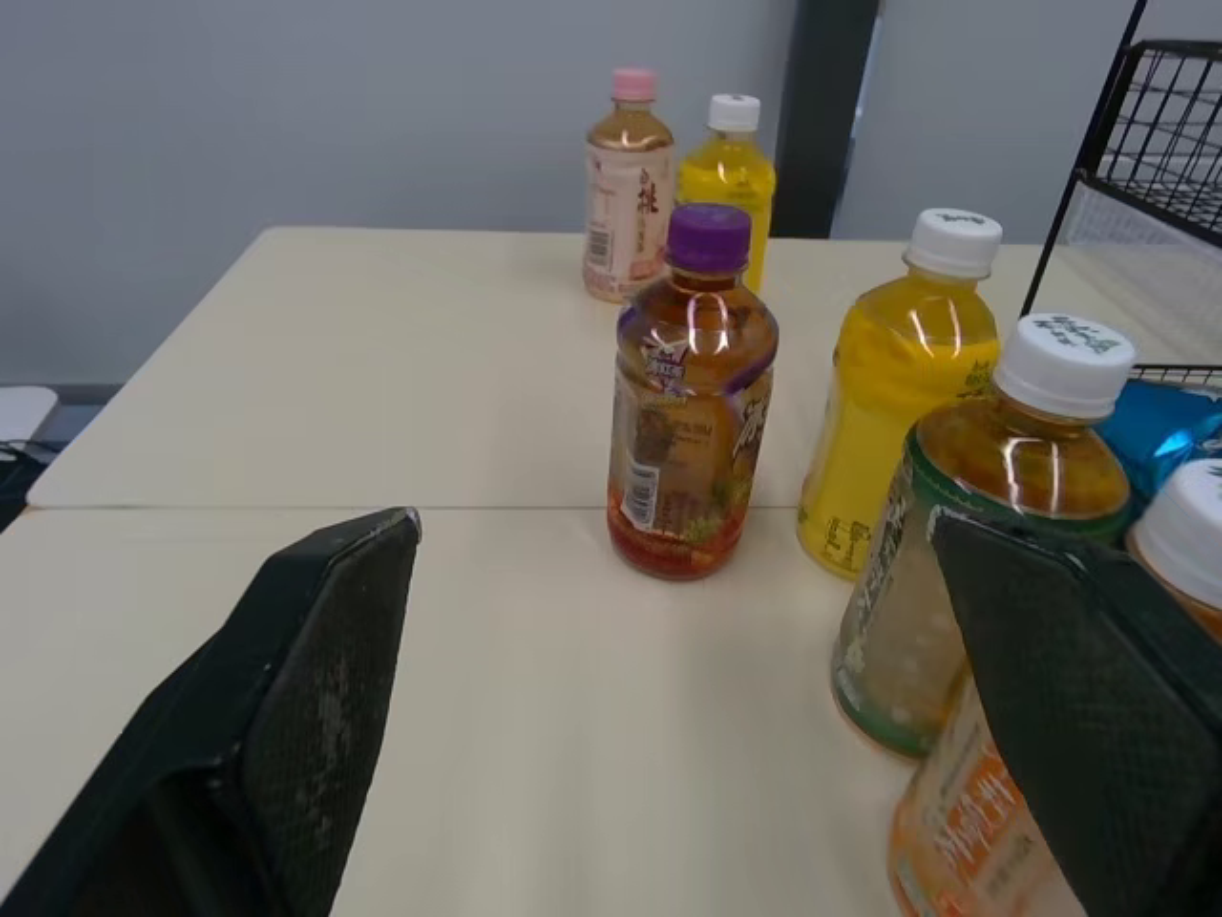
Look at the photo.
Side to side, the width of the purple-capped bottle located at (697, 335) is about 2 in.
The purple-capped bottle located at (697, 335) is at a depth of 10 in.
